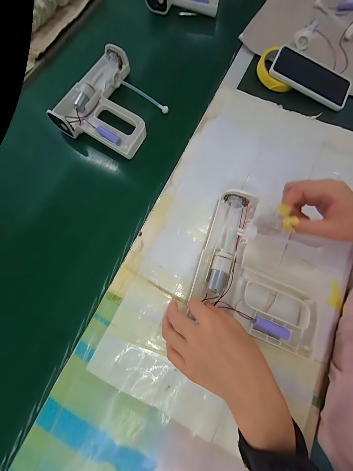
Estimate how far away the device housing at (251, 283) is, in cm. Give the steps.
Opposite edges: (192, 282), (316, 325)
Physical size ≈ 20.0 cm
Size in pixels = √((316 − 192)² + (325 − 282)²) = 131 px
Focal length ≈ 200 px
Depth = focal length × physical size / size in pixels = 200 × 20.0 / 131 = 30.5 cm
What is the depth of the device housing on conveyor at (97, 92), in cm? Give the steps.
Opposite edges: (124, 51), (55, 126)
Physical size ≈ 21.1 cm
Size in pixels = √((124 − 55)² + (126 − 51)²) = 102 px
Depth = focal length × physical size / size in pixels = 200 × 21.1 / 102 = 41.4 cm
